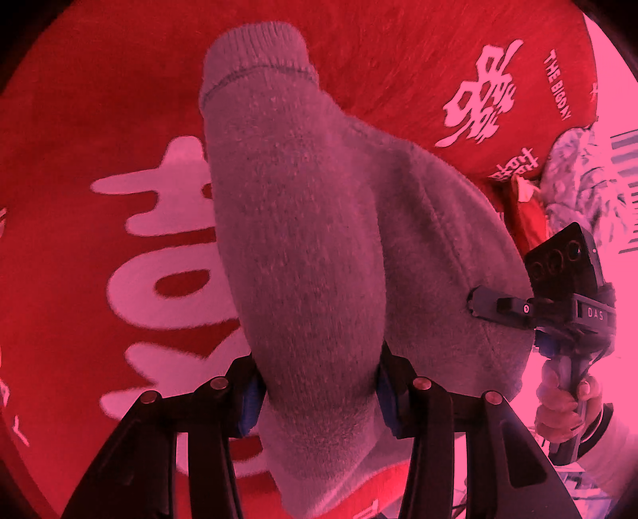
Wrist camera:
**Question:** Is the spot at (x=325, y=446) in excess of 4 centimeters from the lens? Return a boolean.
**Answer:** true

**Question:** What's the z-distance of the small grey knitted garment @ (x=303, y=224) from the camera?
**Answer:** approximately 8.3 centimeters

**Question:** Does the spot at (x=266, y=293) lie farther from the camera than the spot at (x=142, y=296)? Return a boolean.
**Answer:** false

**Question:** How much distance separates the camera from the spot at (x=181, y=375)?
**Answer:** approximately 13.9 centimeters

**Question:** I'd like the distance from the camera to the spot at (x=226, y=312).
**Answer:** approximately 16.8 centimeters

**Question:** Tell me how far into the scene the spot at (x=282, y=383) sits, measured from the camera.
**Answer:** approximately 9.0 centimeters

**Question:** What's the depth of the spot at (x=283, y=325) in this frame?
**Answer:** approximately 8.6 centimeters

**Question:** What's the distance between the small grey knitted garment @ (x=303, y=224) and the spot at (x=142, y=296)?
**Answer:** approximately 14.0 centimeters

